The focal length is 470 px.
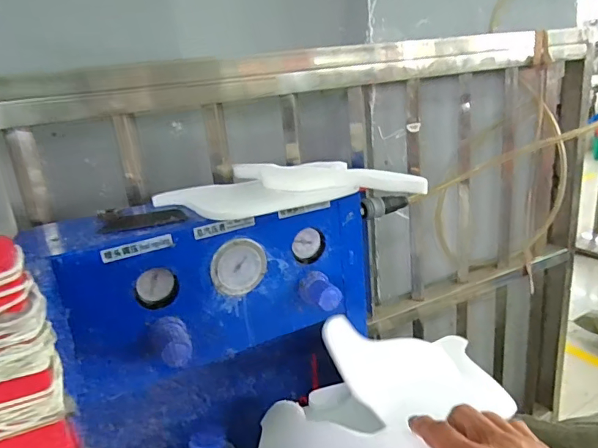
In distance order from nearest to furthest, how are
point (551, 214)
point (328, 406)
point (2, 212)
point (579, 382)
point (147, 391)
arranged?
1. point (2, 212)
2. point (328, 406)
3. point (147, 391)
4. point (551, 214)
5. point (579, 382)

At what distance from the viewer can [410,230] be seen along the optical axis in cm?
75.2

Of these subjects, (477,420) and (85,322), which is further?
(85,322)

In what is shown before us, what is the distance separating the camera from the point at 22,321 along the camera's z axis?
209 millimetres

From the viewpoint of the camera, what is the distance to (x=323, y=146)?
793 mm

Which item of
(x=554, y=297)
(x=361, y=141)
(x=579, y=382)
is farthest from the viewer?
(x=579, y=382)

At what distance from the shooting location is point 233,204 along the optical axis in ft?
1.539

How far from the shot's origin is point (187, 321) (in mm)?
456

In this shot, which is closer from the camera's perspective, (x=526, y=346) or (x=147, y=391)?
(x=147, y=391)

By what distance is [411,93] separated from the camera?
2.164ft

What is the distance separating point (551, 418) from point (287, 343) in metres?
0.727

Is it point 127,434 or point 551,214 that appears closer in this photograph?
point 127,434

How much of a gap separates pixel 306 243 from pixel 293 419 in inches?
7.13

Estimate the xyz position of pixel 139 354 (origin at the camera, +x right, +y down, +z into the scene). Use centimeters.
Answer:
(-15.1, 12.4, 44.0)

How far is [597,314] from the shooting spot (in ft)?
6.240

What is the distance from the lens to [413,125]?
26.99 inches

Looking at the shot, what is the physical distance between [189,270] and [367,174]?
0.660 ft

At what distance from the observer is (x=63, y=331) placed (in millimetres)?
438

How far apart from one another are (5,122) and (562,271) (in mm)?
973

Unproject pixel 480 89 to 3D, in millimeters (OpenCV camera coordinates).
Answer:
(289, -214, 742)

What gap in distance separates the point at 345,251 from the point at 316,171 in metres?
0.098

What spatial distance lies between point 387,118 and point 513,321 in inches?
22.82

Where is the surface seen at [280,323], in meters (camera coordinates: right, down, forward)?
(-0.020, 0.110, 0.512)
